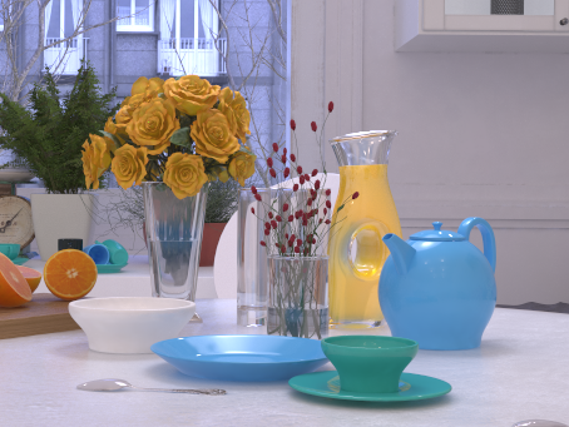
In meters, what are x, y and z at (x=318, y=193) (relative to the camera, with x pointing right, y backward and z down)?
(0.05, -1.53, -0.03)

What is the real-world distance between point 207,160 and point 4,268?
0.34 metres

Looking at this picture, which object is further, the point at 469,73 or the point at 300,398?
the point at 469,73

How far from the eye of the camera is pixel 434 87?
346 cm

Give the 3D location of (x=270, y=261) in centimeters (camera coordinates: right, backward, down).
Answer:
(-2, -131, 6)

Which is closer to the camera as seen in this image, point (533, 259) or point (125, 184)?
point (125, 184)

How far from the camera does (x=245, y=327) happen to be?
1.48m

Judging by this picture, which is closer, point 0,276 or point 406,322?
point 406,322

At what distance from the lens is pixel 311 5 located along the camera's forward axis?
3459mm

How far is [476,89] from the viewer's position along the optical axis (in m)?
3.47

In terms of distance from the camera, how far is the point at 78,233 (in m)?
2.81

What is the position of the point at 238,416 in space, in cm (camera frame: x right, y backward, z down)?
(-4, -91, 17)

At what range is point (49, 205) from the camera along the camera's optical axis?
2.80m

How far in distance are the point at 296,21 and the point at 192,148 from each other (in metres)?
2.10

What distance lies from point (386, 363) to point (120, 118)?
0.66m

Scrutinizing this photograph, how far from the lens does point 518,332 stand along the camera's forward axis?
1.48m

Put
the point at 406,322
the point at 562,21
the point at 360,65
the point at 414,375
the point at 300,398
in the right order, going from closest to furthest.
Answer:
the point at 300,398, the point at 414,375, the point at 406,322, the point at 562,21, the point at 360,65

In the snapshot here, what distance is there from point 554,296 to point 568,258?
12cm

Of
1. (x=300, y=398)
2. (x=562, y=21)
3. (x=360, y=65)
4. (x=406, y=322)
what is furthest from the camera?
(x=360, y=65)

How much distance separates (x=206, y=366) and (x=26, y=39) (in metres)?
5.91

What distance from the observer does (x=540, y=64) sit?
11.4 ft

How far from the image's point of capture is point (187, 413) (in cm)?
91

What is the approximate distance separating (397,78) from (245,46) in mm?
3401
